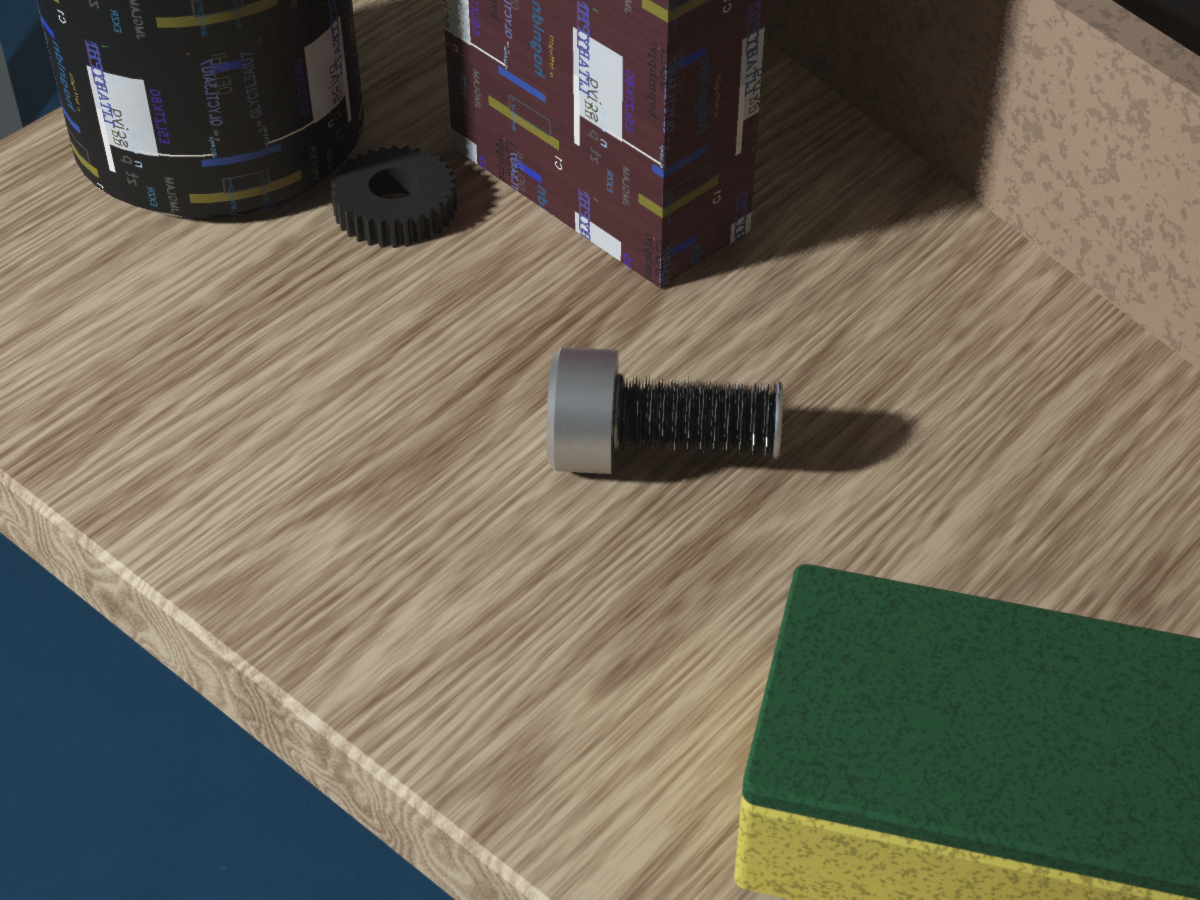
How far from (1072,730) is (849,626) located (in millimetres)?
50

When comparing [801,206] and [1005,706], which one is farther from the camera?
[801,206]

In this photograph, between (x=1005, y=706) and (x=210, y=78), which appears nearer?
(x=1005, y=706)

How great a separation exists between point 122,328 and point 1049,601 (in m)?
0.255

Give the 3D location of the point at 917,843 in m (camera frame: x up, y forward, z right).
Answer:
(-0.077, 0.385, 0.062)

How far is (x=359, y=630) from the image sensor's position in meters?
0.461

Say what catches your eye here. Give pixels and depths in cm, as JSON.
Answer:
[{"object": "gear", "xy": [399, 214], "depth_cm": 55.4}]

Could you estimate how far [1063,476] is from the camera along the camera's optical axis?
1.627 ft

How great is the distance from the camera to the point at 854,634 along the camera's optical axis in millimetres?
412

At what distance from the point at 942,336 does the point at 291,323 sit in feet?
0.580

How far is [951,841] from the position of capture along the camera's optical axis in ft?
1.247

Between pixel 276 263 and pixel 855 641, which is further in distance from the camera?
pixel 276 263

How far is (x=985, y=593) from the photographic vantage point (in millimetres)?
469

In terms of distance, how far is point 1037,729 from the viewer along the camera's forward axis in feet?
1.296

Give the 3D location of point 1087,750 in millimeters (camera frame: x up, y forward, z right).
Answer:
(-60, 391, 97)

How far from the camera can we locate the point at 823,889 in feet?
1.322

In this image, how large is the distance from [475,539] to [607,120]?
122 mm

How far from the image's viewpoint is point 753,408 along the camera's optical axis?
482 millimetres
